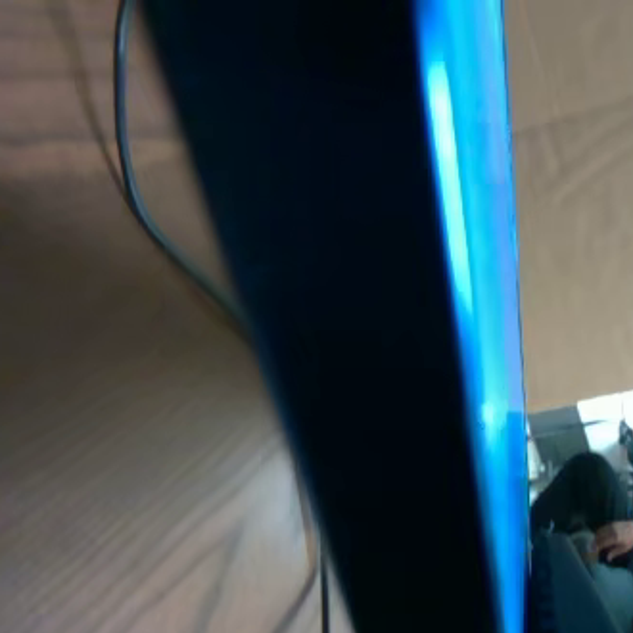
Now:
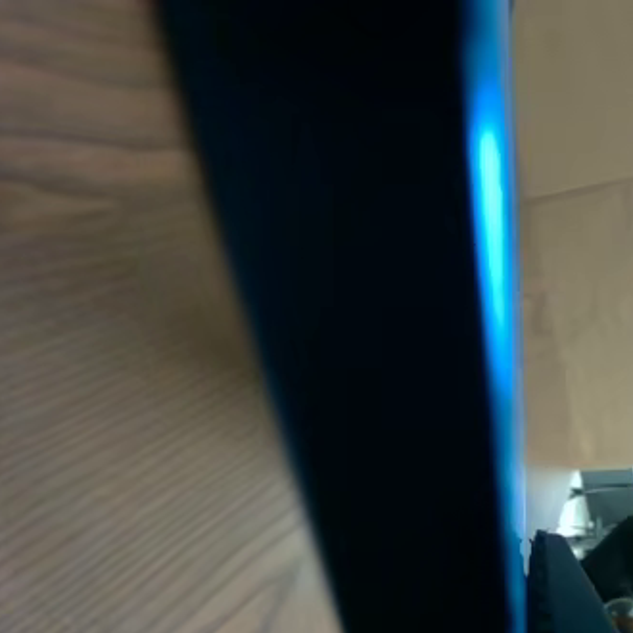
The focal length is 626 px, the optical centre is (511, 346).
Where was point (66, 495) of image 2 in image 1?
[2, 484]
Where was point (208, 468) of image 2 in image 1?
[140, 447]
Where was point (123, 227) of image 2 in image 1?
[18, 225]
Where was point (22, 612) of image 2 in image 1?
out of view
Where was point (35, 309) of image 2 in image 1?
out of view
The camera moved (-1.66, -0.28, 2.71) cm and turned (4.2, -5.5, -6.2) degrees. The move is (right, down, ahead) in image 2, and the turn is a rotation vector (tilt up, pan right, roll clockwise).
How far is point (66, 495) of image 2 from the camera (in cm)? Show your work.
Match in image 1: (2, 484)
Lens distortion: too large to triangulate
Depth ≈ 20.5 cm
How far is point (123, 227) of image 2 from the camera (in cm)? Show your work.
Match in image 1: (18, 225)
Lens distortion: too large to triangulate
Depth ≈ 24.2 cm
